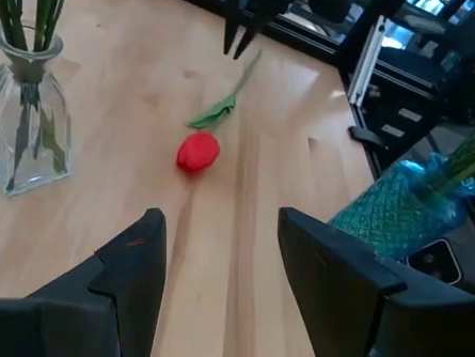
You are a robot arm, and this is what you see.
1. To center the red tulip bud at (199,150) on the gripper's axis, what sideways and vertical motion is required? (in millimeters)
Move the gripper 2 millimeters left and 36 millimeters down.
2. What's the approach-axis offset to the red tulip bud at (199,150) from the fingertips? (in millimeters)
Approx. 204 millimeters.
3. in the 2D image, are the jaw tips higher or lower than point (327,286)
The jaw tips are higher in the 2D image.
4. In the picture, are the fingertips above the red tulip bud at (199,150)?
No.
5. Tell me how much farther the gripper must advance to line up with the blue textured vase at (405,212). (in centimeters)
11.3 centimeters forward.
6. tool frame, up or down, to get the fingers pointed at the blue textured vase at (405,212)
The gripper should go down.
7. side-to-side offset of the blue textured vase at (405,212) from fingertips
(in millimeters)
Approximately 136 millimeters right.
